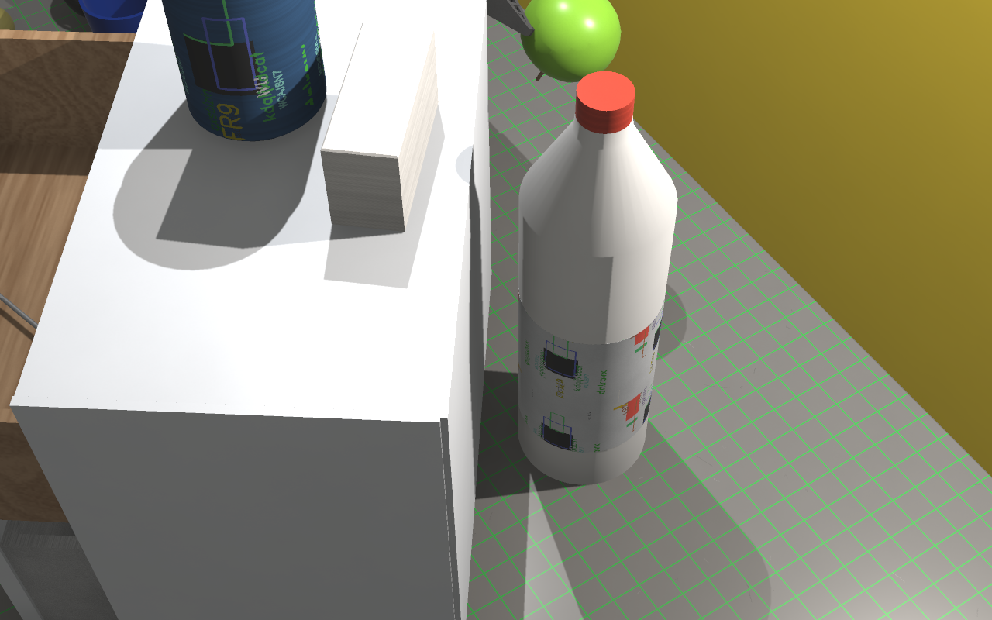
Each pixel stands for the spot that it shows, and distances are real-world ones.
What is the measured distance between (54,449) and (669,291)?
0.496m

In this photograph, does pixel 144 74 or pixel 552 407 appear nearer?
pixel 144 74

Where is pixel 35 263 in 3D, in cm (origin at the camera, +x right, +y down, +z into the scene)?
(-29.1, -3.0, 85.3)

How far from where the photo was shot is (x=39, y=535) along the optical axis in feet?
2.520

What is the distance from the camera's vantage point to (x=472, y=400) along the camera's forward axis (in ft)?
2.703

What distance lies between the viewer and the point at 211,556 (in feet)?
2.426

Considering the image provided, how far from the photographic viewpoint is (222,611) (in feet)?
2.596

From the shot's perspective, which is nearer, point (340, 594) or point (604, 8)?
point (340, 594)

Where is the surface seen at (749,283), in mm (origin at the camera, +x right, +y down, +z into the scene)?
(190, -20, 1013)

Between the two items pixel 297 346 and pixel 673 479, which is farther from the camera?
pixel 673 479

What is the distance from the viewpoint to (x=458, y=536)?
737 millimetres

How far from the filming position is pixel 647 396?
0.864 metres

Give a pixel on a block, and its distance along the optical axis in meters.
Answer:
(381, 126), 0.670 meters

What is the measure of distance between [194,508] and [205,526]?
19mm

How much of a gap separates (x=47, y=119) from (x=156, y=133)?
189 mm

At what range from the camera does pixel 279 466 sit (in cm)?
66.2

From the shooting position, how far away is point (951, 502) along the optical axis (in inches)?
35.17

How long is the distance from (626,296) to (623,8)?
635mm
